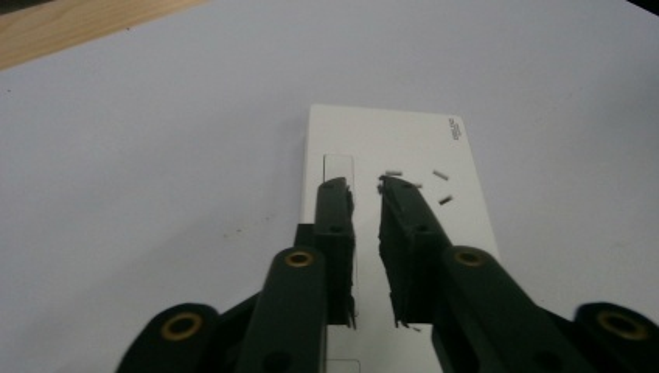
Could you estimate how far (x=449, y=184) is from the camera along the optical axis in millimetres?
160

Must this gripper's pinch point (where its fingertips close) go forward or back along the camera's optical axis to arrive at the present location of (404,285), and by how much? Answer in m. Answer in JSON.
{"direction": "back", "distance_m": 0.036}

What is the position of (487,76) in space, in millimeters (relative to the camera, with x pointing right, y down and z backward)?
(115, -80, -245)

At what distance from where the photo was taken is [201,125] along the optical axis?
0.19m

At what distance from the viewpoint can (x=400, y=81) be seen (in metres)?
0.23

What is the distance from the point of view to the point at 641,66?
272mm

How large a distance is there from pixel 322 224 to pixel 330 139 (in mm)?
92

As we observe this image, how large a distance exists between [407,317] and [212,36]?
0.763 feet

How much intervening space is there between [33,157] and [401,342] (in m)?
0.20

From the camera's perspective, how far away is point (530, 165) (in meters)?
0.20

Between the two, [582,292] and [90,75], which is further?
[90,75]

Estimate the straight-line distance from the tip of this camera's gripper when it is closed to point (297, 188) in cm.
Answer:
7.0

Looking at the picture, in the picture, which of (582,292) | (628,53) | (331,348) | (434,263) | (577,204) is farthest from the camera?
(628,53)

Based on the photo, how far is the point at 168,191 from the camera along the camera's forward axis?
0.557 feet

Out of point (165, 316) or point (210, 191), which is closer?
point (165, 316)

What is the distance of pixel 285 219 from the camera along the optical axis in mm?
168

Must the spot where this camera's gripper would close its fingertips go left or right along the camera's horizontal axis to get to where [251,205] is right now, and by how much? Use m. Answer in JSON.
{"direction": "left", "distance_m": 0.049}

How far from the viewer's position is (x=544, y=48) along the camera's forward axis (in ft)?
0.89

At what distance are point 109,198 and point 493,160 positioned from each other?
21.2 centimetres

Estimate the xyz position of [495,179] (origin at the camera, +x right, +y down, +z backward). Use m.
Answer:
(0.096, -0.004, -0.196)

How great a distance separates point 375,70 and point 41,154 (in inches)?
7.97

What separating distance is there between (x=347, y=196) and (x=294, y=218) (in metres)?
0.08

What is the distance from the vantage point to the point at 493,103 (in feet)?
0.76

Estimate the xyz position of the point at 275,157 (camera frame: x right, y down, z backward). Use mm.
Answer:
(-30, -16, -187)

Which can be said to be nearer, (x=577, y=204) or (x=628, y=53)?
(x=577, y=204)

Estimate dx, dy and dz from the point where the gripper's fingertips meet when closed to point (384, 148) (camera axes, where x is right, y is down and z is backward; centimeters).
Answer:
(1.8, -2.7, -5.4)

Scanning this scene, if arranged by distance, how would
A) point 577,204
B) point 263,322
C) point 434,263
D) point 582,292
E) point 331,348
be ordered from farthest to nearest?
point 577,204 → point 582,292 → point 331,348 → point 434,263 → point 263,322
